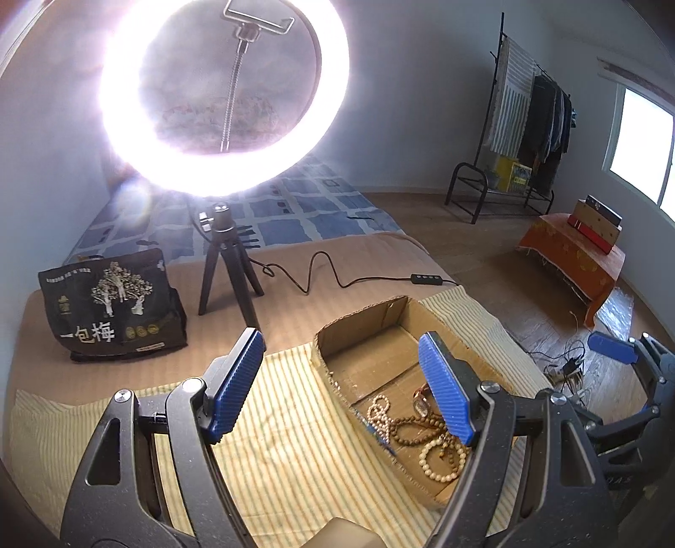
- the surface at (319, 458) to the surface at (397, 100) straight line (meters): 1.9
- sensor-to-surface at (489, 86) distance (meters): 1.6
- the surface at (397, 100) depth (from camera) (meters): 1.5
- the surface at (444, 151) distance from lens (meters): 1.9
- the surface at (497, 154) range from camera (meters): 1.7
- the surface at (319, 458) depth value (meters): 0.2
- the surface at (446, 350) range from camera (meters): 0.1
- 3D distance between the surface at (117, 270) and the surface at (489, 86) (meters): 2.6
